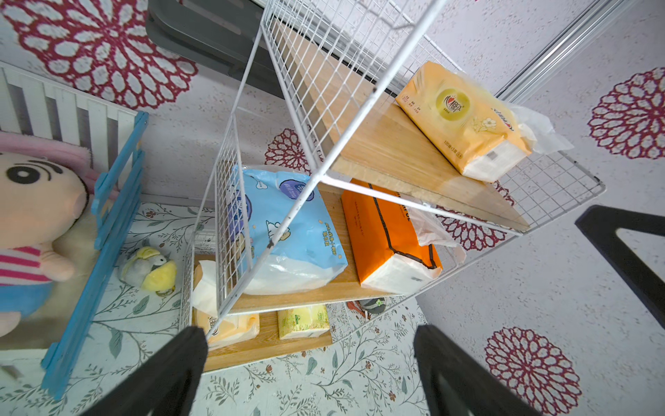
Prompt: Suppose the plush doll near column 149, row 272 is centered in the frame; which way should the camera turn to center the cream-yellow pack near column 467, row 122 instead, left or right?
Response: right

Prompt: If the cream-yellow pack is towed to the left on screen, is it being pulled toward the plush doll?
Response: yes

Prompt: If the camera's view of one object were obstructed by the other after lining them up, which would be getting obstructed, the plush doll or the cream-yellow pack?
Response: the plush doll

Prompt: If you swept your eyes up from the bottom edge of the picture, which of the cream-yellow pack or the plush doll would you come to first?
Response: the plush doll

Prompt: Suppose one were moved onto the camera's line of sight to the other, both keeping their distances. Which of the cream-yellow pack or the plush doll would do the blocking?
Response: the cream-yellow pack

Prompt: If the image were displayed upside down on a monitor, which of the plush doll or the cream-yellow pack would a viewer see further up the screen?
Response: the plush doll

